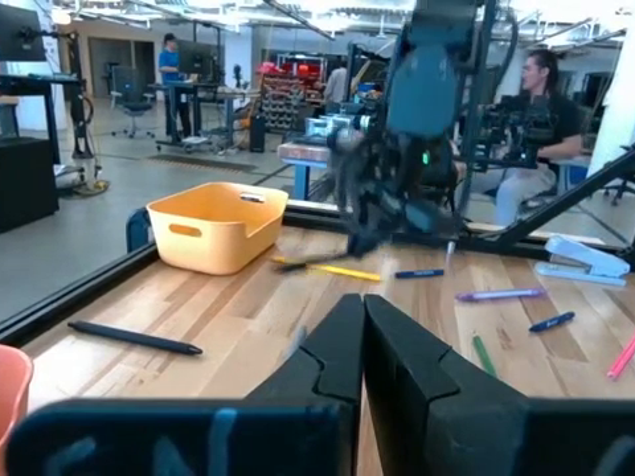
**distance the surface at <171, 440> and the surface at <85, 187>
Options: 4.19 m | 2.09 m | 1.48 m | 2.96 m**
4.19 m

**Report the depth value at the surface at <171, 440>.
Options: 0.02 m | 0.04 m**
0.04 m

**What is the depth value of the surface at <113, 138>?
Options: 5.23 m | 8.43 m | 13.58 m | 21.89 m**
5.23 m

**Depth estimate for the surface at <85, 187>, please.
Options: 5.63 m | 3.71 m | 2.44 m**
3.71 m

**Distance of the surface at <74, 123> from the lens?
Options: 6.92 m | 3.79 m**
3.79 m

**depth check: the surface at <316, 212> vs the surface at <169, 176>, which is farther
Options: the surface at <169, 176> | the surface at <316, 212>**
the surface at <169, 176>

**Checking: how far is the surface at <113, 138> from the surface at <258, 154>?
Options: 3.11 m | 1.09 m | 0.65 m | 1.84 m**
1.84 m

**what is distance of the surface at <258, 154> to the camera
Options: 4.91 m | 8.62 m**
4.91 m

